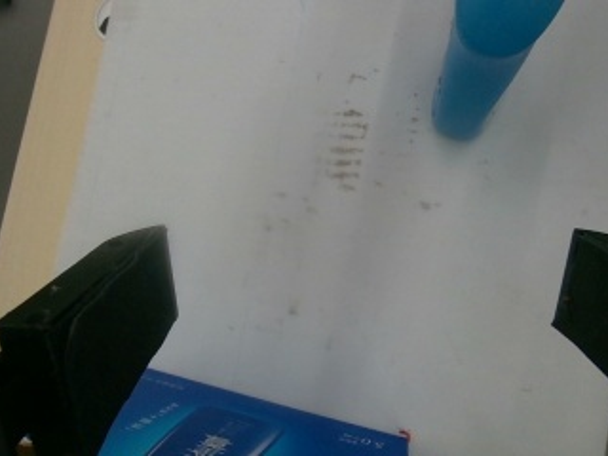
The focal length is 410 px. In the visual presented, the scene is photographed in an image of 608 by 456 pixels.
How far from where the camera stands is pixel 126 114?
41.1 cm

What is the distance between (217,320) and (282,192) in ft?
0.42

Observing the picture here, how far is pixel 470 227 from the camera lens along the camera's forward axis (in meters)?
0.33

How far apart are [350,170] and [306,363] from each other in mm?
169

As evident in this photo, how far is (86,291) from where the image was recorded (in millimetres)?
67

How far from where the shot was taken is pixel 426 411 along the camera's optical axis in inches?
12.71

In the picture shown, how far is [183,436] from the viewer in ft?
0.87

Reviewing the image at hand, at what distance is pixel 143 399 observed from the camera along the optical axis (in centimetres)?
30.9

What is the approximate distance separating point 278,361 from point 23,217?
0.31 meters

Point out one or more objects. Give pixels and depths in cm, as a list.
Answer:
- bottle [487, 65]: 21.6 cm
- box [253, 432]: 28.9 cm

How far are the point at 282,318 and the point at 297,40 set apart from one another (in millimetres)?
252

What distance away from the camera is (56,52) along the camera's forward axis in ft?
1.51

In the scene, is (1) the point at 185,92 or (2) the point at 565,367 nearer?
(2) the point at 565,367

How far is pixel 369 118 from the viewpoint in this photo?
35.6cm

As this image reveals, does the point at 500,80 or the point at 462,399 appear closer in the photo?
the point at 500,80

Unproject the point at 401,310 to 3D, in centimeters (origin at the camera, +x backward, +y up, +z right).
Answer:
(-33.5, -6.8, 8.1)

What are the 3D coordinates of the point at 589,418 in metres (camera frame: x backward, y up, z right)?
(-0.298, -0.144, 0.215)

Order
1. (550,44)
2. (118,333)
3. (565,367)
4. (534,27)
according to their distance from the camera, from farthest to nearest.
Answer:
(550,44) > (565,367) > (534,27) > (118,333)
